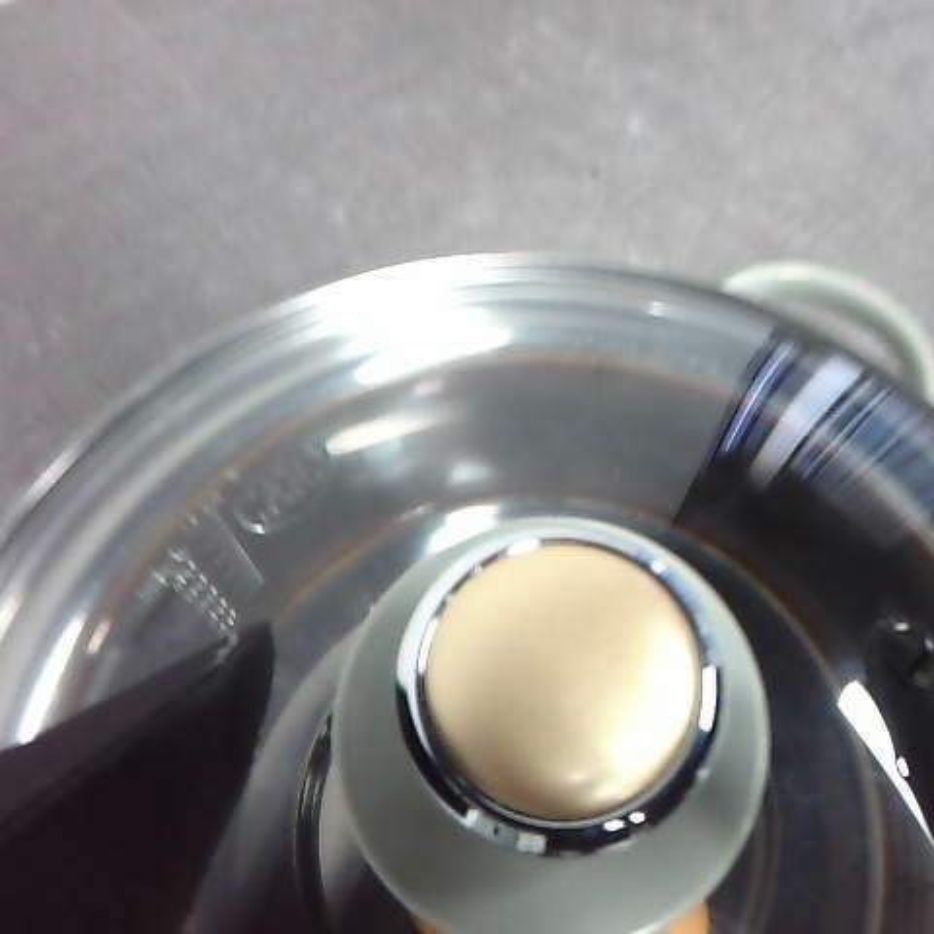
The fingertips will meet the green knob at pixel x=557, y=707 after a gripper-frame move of 2 mm to the left, 6 mm down and 7 mm back.
